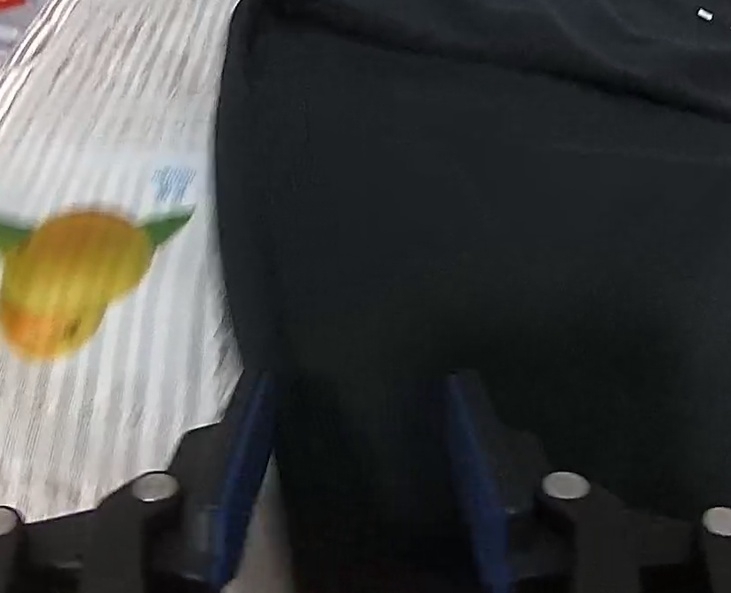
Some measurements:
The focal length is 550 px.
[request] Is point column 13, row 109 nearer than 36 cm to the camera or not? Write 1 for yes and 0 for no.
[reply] 1
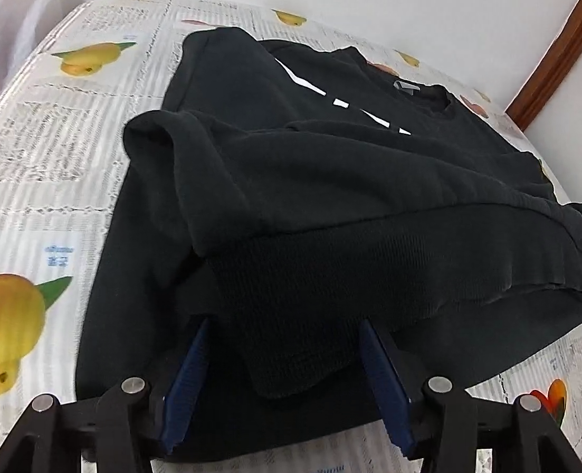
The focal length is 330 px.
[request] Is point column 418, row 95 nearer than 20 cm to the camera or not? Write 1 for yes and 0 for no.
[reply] 0
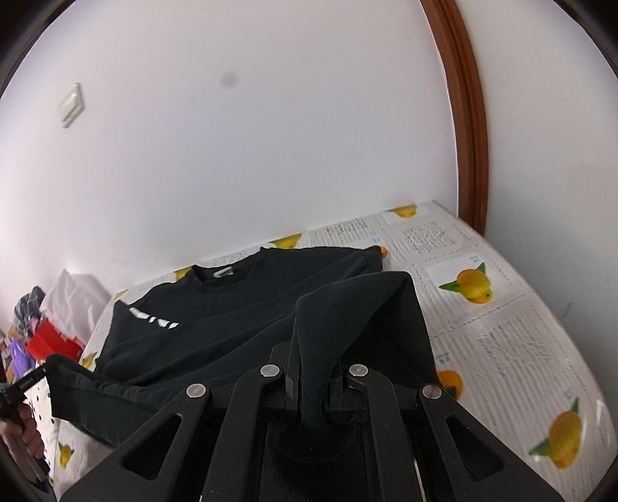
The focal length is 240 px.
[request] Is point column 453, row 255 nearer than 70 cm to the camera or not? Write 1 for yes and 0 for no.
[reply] 1
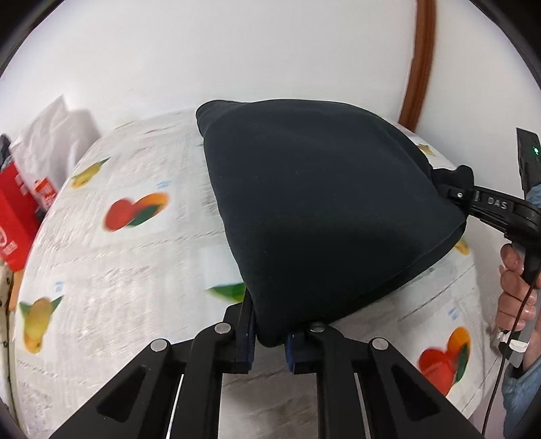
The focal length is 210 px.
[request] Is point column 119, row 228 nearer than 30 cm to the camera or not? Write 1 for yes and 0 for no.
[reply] 1
